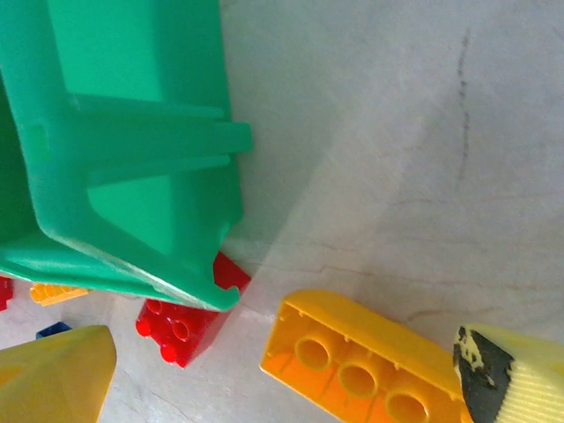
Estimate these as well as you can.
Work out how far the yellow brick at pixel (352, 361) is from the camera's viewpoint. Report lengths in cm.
The depth is 10.8 cm.
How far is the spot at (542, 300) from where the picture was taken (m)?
That's 0.100 m.
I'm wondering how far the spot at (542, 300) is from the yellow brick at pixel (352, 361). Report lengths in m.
I'd say 0.058 m.
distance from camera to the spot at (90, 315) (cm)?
That's 20.8 cm.
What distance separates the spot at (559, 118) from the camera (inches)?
Depth: 3.5 in.
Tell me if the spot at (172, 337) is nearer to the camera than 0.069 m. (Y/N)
N
